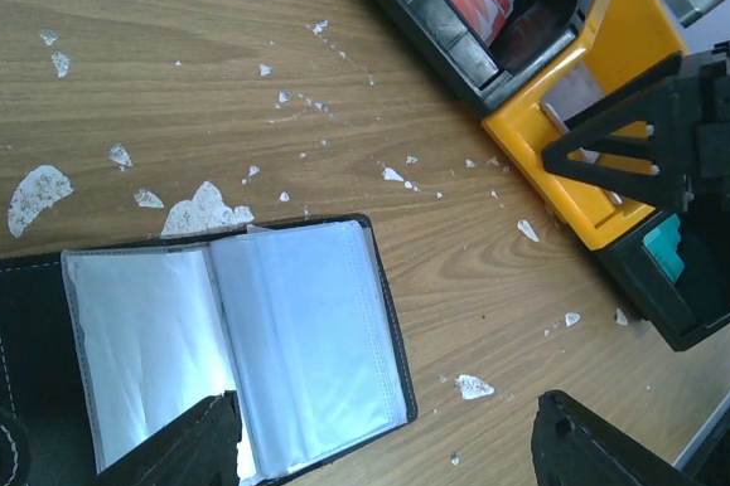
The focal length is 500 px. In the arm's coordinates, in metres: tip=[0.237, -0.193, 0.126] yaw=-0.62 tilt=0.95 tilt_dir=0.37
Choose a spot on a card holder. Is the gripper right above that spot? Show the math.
Card holder: at (25, 322)
Where the gripper would land: (196, 413)
Error right in the picture ≈ -0.058 m
Error up in the picture ≈ 0.028 m
Picture right, in the arm's axes = (cos(yaw), sin(yaw)) = (cos(-0.62), sin(-0.62)) = (0.814, -0.581)
Picture up, in the arm's axes = (-sin(yaw), cos(yaw)) = (0.581, 0.814)
Move = error right × picture right + error up × picture up = -0.058 × (0.814, -0.581) + 0.028 × (0.581, 0.814) = (-0.031, 0.056) m
Target = tip + move = (0.237, -0.193) + (-0.031, 0.056) = (0.206, -0.137) m
Distance to move = √((-0.031)² + 0.056²) = 0.064 m
Lined up (within 0.02 m)? 0.064 ≥ 0.02, so no
